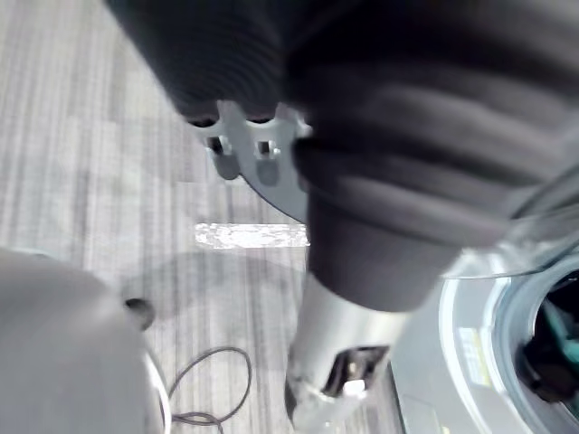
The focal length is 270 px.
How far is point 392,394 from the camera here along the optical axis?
0.634 metres

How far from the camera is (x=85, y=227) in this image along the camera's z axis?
51.0cm

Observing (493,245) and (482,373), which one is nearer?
(493,245)

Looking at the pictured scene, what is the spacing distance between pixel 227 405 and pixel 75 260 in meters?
0.385

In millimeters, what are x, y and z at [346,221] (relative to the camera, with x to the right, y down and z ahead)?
(12, -1, 64)

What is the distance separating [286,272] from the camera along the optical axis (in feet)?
2.050

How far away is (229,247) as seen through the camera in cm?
59.3

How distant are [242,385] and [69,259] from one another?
39.5 cm

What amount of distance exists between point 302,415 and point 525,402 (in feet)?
1.517

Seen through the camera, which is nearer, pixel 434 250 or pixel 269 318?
pixel 434 250

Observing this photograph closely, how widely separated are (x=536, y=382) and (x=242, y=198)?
0.603 metres

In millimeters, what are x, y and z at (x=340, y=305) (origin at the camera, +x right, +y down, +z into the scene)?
(12, 21, 71)

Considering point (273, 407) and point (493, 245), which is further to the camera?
point (273, 407)

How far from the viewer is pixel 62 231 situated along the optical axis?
0.495 m

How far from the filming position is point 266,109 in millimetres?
76

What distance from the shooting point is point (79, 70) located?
0.581 meters

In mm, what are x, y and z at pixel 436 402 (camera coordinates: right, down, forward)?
(258, 322, 496)

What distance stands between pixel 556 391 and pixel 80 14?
3.742ft

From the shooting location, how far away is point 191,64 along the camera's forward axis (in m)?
0.066

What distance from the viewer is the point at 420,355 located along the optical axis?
0.523 metres

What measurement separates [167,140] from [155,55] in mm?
612

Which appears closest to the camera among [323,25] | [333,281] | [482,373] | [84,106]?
[323,25]

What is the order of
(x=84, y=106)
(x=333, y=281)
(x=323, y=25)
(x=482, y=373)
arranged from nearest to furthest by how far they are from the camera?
(x=323, y=25), (x=333, y=281), (x=482, y=373), (x=84, y=106)
